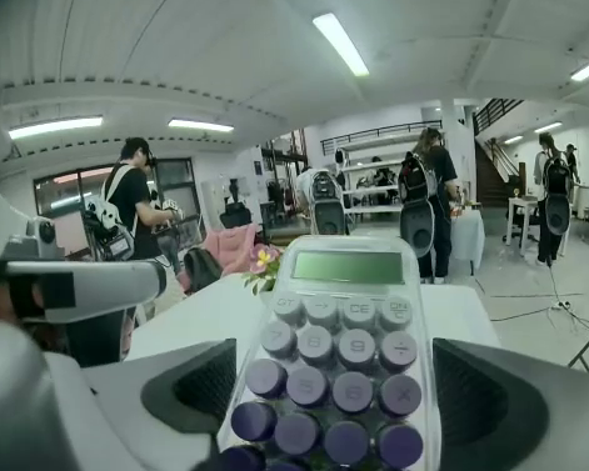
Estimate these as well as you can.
Is the spot at pixel (263,213) more distant from the camera than 10 ft? (Y/N) -> Y
Is the spot at pixel (478,274) less than 10 ft away from where the picture was taken? (Y/N) -> Y
Give the depth of the spot at pixel (260,136) relative to the camera. No need to be exact. -> 16 ft
Depth of the spot at pixel (303,125) from the viewer? No need to be exact. -> 14 ft
